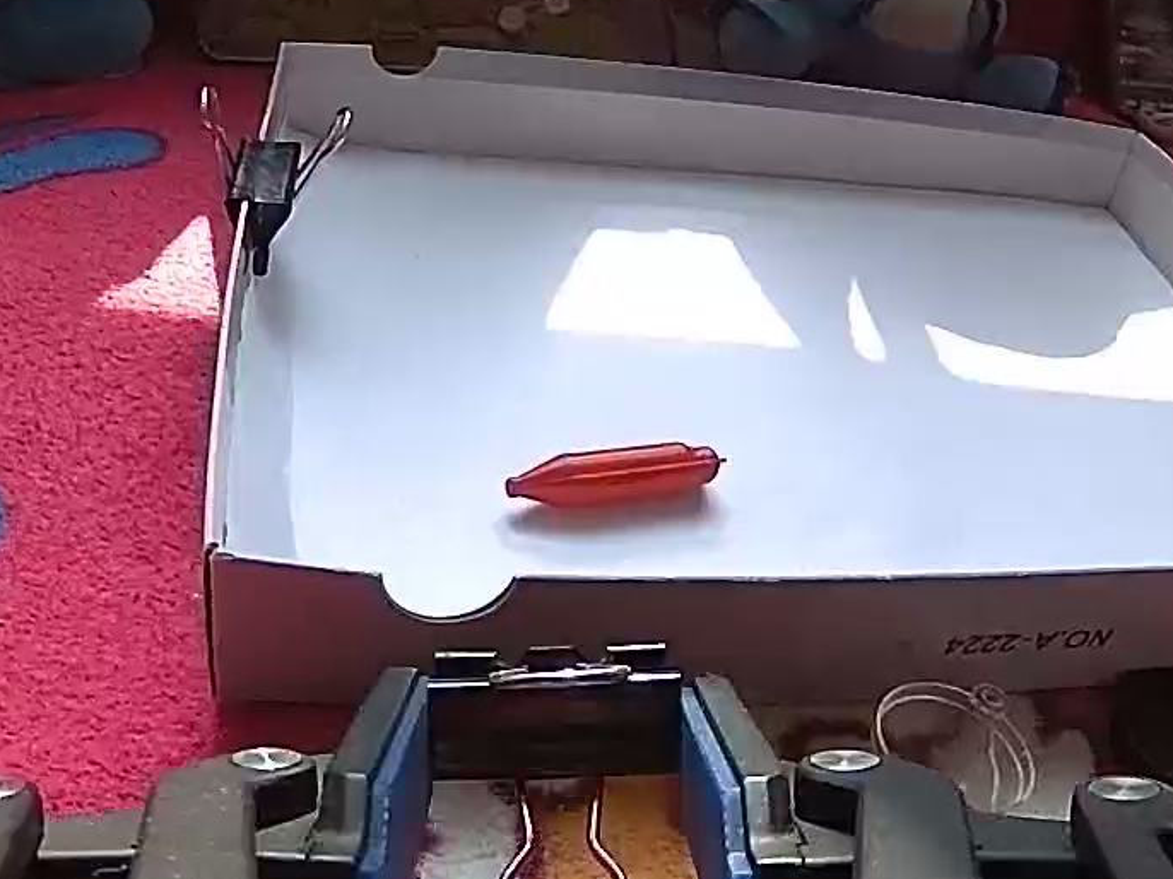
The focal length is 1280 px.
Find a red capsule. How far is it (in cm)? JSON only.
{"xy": [631, 471], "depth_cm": 26.1}
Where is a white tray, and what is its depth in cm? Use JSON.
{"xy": [973, 356], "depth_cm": 33.8}
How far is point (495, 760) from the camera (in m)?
0.147
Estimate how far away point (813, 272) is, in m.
0.362
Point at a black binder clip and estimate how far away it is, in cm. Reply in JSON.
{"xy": [260, 170], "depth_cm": 29.1}
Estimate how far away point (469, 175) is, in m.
0.380
